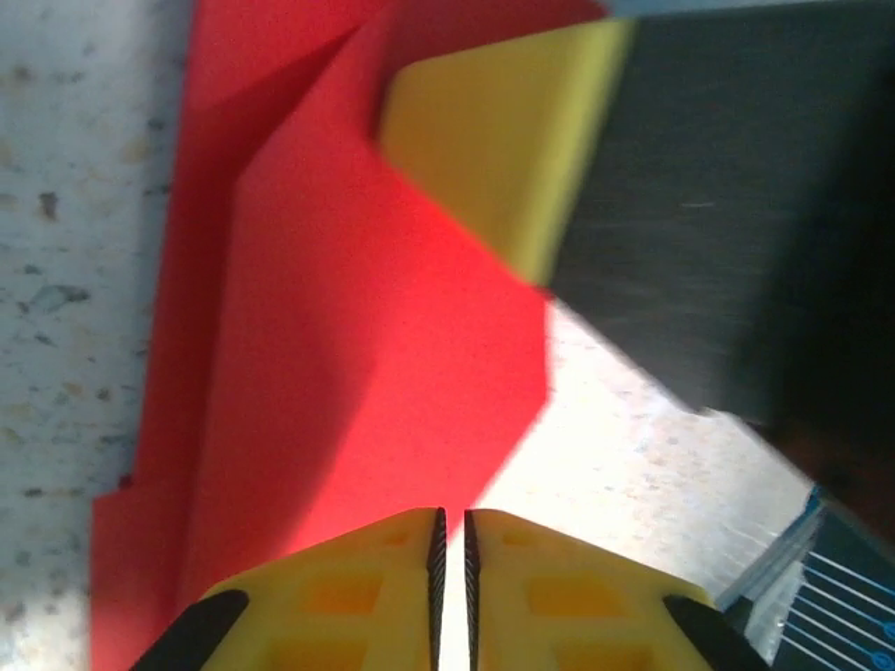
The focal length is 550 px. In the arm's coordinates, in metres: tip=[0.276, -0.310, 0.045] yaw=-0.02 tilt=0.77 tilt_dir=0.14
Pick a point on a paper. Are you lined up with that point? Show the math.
Paper: at (365, 351)
Spot straight below the gripper: (356, 462)
Gap right in the image ≈ 0.004 m
Gap up in the image ≈ 0.024 m
Image right, in the arm's axes = (cos(yaw), sin(yaw)) = (cos(-0.02), sin(-0.02)) = (1.000, -0.020)
Image up, in the arm's axes = (-sin(yaw), cos(yaw)) = (0.020, 1.000)
Move = gap right × image right + gap up × image up = 0.004 × (1.000, -0.020) + 0.024 × (0.020, 1.000) = (0.004, 0.024) m
Target = tip + move = (0.276, -0.310) + (0.004, 0.024) = (0.280, -0.286) m
Distance to move = √(0.004² + 0.024²) = 0.024 m
Lined up (within 0.02 m)? 0.024 ≥ 0.02, so no
